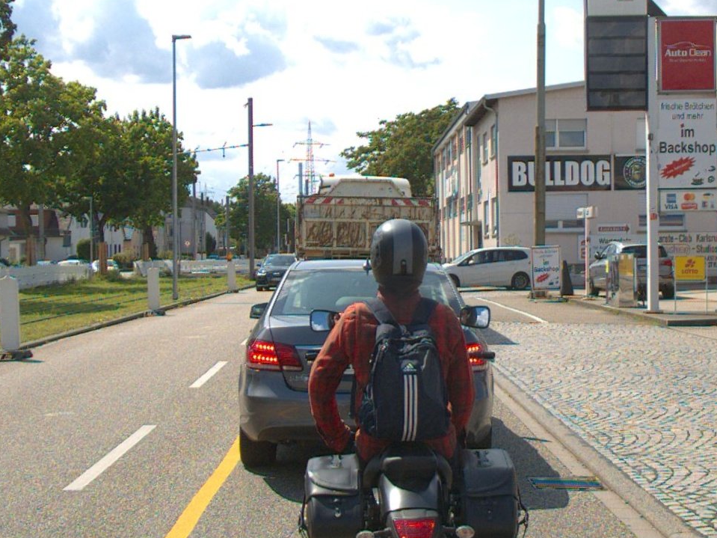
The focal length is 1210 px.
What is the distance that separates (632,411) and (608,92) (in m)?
15.1

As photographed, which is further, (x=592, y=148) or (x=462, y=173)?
(x=462, y=173)

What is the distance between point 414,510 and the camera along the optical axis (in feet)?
15.1

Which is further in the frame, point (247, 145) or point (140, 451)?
point (247, 145)

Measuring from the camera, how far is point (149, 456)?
9.35m

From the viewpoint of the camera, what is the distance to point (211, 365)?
16.5m

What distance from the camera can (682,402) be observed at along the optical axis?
11.7 metres

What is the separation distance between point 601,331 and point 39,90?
4231 cm

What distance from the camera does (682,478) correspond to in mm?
8140

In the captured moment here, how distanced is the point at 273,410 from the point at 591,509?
2.10m

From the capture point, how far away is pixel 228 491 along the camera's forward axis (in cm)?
792

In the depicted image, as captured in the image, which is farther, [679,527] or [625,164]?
[625,164]

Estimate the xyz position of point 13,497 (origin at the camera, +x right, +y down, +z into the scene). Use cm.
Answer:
(-220, 139, 777)

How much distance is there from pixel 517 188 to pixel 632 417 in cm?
3901

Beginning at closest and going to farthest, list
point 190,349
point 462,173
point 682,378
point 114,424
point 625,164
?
point 114,424 < point 682,378 < point 190,349 < point 625,164 < point 462,173

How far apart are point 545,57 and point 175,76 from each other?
1314cm

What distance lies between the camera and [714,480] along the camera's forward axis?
7.99 metres

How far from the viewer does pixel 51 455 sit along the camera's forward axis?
371 inches

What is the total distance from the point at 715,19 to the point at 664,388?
1453 cm

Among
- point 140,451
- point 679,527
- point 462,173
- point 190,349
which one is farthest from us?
point 462,173

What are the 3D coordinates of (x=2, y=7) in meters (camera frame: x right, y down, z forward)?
(-12.16, -8.49, 41.50)

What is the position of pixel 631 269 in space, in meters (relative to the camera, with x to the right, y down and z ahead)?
(7.18, 0.01, 31.60)

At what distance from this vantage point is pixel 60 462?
919 cm
